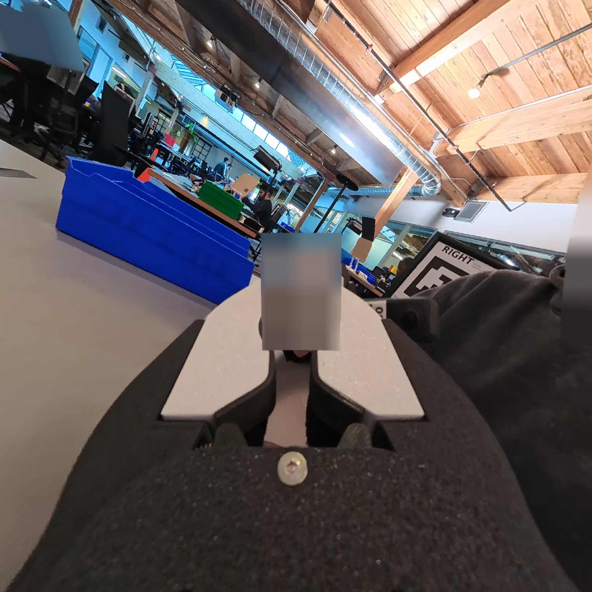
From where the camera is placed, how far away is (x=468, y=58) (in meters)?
2.678

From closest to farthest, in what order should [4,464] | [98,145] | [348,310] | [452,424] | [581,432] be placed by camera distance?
1. [452,424]
2. [348,310]
3. [4,464]
4. [581,432]
5. [98,145]

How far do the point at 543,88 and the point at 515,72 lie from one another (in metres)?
0.330

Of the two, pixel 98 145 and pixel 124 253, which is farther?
pixel 98 145

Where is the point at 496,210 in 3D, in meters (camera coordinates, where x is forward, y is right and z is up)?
(3.930, 3.174, 1.359)

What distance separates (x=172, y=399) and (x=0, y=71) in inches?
160.37

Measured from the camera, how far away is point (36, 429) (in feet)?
0.504

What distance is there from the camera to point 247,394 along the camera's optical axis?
0.067 m

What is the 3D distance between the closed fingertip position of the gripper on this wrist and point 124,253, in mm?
365

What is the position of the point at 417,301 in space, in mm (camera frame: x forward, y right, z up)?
(247, 120, -5)

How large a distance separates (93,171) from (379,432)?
1.719 feet

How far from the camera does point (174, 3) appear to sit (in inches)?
173.87

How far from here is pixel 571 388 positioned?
0.867 feet

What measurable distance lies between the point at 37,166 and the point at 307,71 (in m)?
4.162

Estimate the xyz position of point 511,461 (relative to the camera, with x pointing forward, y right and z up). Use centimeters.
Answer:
(25.9, 22.4, -17.3)

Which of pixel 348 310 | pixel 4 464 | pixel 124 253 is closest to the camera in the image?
pixel 348 310

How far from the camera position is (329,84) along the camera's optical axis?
3.188 metres

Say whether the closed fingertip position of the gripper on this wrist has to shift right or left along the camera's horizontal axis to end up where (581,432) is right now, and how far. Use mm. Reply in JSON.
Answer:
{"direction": "right", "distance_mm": 279}

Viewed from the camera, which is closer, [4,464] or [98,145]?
[4,464]

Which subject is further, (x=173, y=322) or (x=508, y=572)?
(x=173, y=322)

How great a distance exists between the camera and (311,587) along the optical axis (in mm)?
36

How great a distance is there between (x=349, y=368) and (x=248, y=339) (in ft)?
0.114

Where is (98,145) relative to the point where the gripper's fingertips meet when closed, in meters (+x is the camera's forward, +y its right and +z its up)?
(1.523, -1.326, 0.999)

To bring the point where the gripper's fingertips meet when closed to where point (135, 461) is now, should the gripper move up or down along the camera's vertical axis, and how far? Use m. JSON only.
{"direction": "down", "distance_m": 0.045}

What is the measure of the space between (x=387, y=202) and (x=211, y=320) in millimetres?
4822

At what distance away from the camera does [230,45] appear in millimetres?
3357

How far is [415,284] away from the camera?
2.663 feet
